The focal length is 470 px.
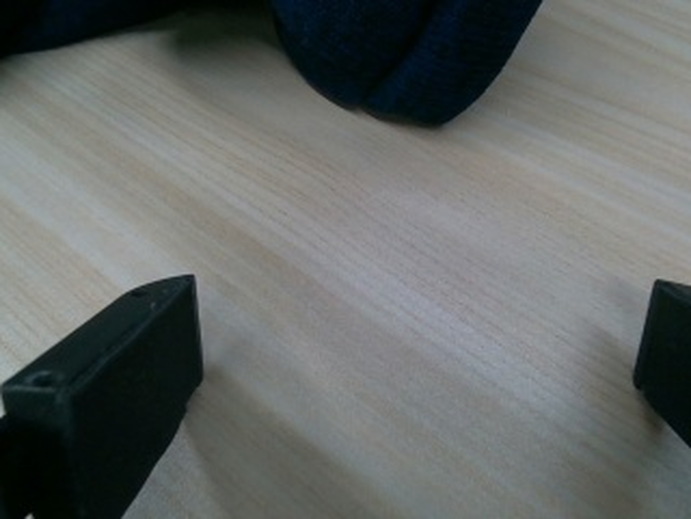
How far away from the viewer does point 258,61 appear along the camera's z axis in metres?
0.145

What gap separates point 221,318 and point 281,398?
0.023 meters

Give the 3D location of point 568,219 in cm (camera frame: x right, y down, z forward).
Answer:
(5.6, -1.0, 11.3)

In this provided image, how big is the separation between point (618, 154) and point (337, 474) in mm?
107

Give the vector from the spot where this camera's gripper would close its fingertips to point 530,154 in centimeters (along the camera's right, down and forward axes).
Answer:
(3.5, -3.5, 1.1)

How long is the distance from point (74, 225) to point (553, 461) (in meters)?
0.122

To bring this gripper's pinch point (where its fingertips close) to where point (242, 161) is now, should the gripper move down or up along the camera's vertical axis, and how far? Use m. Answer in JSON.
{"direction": "up", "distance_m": 0.033}

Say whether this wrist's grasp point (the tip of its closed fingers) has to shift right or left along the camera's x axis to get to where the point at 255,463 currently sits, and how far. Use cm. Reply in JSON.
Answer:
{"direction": "left", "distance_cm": 3.2}

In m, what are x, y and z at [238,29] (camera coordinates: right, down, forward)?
(-0.034, -0.074, 0.152)

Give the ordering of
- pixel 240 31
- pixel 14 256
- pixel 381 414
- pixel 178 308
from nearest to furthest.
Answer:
pixel 178 308 < pixel 381 414 < pixel 14 256 < pixel 240 31

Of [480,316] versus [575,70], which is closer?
[480,316]

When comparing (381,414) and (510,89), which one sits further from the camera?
(510,89)

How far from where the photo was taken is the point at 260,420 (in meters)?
0.096

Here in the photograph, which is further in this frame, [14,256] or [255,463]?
[14,256]

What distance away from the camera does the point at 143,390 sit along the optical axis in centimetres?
6.6

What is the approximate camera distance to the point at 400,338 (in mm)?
102

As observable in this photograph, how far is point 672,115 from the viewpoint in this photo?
127 mm

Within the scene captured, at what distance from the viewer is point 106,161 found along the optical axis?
0.129 meters

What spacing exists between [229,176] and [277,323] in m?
0.043

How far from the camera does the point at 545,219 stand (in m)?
0.114

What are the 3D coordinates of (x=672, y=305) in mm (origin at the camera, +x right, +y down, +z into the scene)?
(53, 8, 73)

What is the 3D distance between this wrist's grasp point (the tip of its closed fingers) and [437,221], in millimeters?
18

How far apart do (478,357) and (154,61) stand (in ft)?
0.422

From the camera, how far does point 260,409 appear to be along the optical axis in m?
0.098

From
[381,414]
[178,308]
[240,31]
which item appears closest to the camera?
[178,308]

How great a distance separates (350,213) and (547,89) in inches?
2.78

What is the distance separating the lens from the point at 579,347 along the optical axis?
9.9cm
